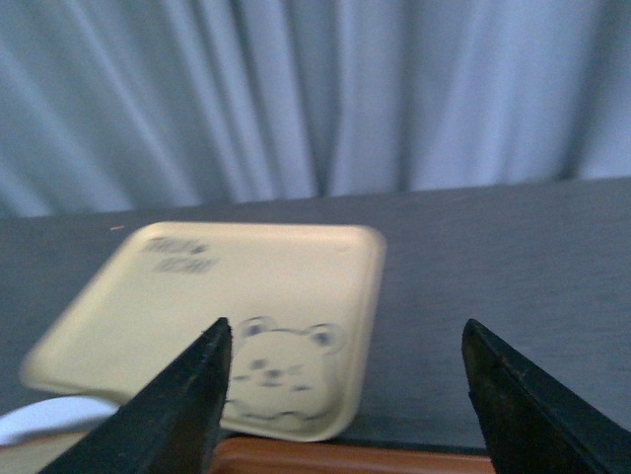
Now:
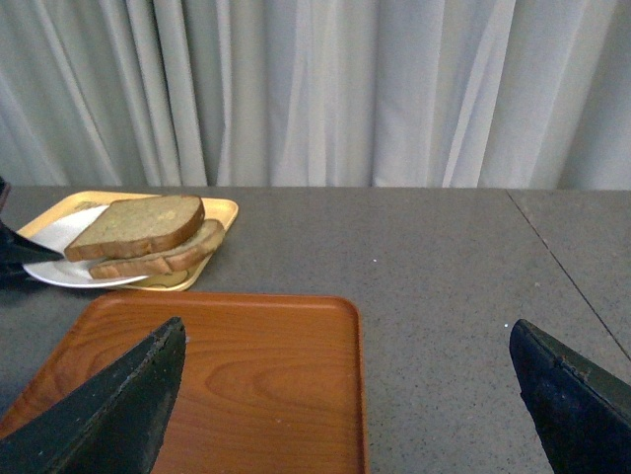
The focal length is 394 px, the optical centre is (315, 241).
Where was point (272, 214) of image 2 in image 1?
[432, 246]
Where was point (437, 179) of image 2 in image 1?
out of view
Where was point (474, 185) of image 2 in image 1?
out of view
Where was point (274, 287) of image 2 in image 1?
hidden
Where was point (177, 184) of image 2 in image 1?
[273, 197]
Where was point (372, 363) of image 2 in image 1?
out of view
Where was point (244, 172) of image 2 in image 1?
[368, 172]
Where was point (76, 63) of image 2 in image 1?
[115, 41]
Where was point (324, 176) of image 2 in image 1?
[497, 168]
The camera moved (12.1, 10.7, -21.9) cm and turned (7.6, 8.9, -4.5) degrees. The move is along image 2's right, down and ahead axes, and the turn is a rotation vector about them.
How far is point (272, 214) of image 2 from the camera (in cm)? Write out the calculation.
In image 1: (432, 246)
Lens distortion: small
Without the rotation = (432, 246) rotated by (-7.6, -8.9, 4.5) degrees = (366, 304)
Parallax in x = 366 − 272 = 94 px
Pixels from centre = 366 − 315 = 51 px
Depth = (focal length × move right − pixels from centre × move ahead) / parallax = (394 × 12.1 − 51 × (-21.9)) / 94 = (4767.4 − (-1116.9)) / 94 = 5884.3 / 94 = 62.6 cm
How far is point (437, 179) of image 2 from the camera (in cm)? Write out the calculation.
In image 1: out of view, so can't triangulate
Depth by eye ≈ 67.6 cm
